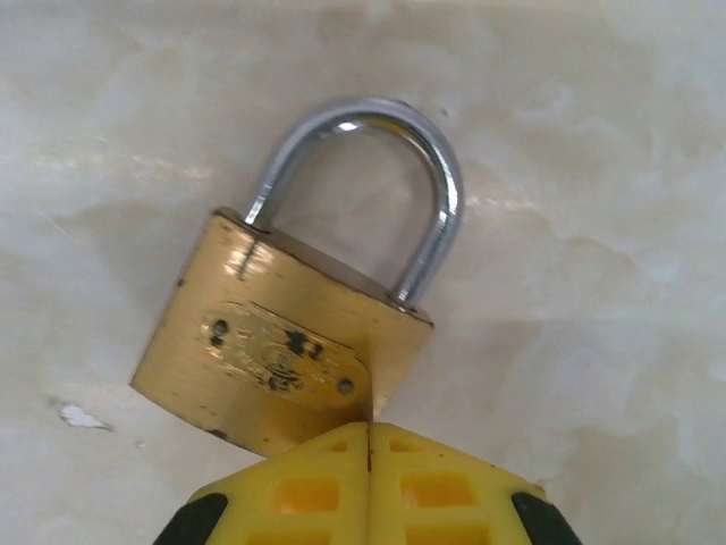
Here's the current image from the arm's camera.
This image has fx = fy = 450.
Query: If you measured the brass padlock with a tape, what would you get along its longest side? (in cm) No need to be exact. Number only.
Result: 7
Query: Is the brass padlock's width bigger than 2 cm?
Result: Yes
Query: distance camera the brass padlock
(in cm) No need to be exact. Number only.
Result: 8
